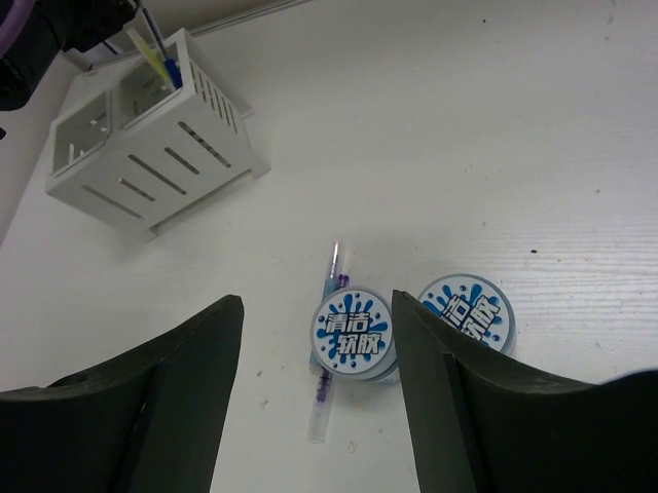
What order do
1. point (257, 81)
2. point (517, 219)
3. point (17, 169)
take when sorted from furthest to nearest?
point (17, 169) → point (257, 81) → point (517, 219)

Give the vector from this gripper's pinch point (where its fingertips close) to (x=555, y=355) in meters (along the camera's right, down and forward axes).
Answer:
(0.165, 0.056, 0.137)

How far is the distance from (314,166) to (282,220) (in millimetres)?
68

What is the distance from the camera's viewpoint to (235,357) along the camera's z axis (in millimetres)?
138

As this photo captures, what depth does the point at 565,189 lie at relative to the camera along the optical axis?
324 mm

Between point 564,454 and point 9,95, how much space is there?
0.332 m

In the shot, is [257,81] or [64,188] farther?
[257,81]

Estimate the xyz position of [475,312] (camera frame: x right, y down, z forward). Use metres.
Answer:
(0.091, 0.040, 0.255)

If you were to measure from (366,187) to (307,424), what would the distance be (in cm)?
22.5

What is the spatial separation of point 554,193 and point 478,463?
31.6cm

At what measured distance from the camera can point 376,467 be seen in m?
0.308

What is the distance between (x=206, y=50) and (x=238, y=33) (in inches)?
2.30

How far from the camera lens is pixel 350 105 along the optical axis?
453mm

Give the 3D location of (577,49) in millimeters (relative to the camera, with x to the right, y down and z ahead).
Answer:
(223, -181, 364)

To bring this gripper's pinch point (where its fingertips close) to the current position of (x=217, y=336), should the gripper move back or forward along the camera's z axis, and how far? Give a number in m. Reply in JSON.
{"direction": "back", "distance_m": 0.034}

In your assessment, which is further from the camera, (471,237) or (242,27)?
(242,27)

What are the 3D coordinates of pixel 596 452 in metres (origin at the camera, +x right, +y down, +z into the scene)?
(0.027, 0.020, 0.040)

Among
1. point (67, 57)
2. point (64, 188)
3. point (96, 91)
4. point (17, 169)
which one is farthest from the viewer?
point (67, 57)

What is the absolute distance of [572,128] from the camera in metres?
0.340

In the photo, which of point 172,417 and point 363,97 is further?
point 363,97

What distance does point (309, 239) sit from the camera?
410mm

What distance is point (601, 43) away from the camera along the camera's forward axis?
356 millimetres

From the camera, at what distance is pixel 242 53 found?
1.885 feet

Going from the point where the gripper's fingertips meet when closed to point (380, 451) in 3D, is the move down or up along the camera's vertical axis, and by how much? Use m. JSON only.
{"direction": "down", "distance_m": 0.136}

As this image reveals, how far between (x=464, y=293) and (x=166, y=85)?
1.225 feet

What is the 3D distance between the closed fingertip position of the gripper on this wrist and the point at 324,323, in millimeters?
150

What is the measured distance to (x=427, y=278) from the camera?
1.133 feet
